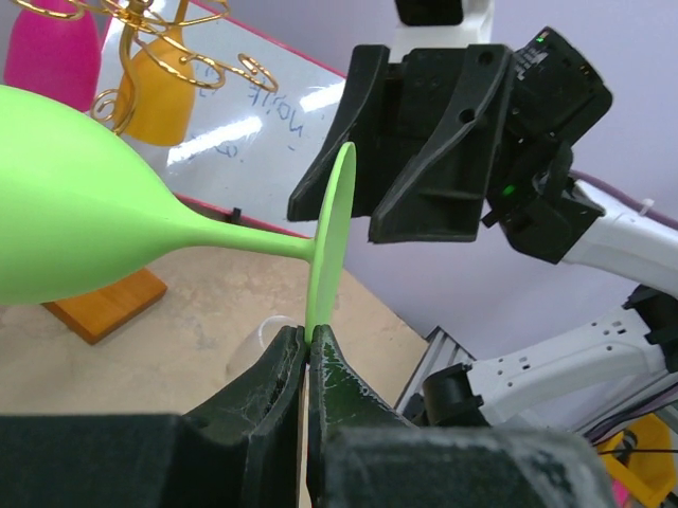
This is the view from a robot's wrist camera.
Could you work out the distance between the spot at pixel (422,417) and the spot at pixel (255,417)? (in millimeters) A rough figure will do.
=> 575
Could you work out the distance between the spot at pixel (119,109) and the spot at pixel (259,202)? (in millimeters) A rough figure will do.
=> 329
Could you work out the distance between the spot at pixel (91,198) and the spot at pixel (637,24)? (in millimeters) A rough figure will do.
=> 769
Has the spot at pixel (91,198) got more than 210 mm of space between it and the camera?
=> No
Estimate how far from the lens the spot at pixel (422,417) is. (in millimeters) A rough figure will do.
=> 602
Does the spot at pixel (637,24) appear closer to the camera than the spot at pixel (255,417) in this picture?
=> No
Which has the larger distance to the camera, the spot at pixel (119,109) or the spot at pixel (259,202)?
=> spot at pixel (259,202)
